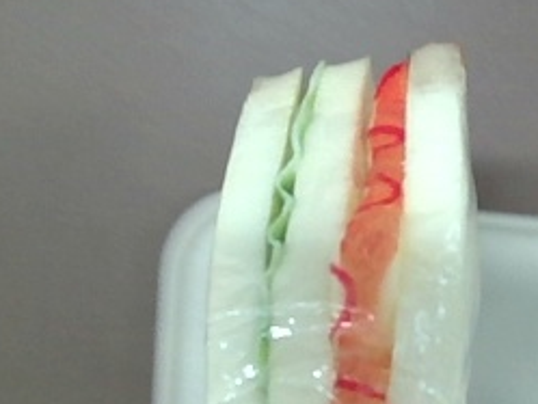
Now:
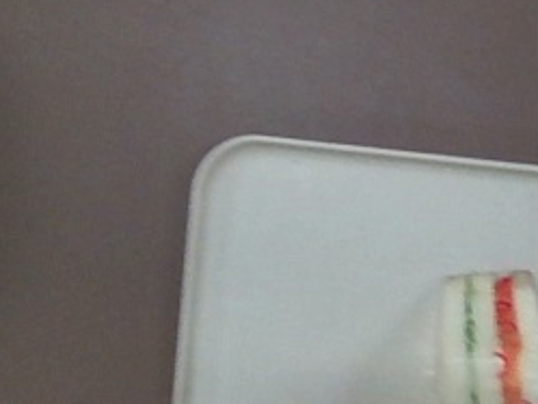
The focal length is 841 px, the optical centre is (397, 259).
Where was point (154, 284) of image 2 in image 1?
out of view
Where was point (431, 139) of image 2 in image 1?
[520, 200]
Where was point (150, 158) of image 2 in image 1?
[111, 228]
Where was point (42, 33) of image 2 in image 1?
out of view
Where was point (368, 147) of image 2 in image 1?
hidden
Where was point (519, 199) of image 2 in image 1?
out of view
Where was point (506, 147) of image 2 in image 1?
out of view
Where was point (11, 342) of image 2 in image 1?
out of view
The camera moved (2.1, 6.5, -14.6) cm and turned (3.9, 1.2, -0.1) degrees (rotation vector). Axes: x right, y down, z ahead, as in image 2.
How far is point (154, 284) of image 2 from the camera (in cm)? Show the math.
In image 1: out of view, so can't triangulate
Estimated depth ≈ 46.8 cm
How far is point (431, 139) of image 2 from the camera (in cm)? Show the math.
In image 1: (520, 200)
Lens distortion: small
Without the rotation = (520, 200) rotated by (-3.9, -1.2, 0.1) degrees = (502, 258)
Shift in y = 258 − 139 = 119 px
Pixels from centre = 258 − 259 = -1 px
Depth = (focal length × move down − pixels from centre × move ahead) ÷ shift = (841 × 6.5 − (-1) × (-14.6)) ÷ 119 = (5466.5 − 14.6) ÷ 119 = 5451.9 ÷ 119 = 45.8 cm
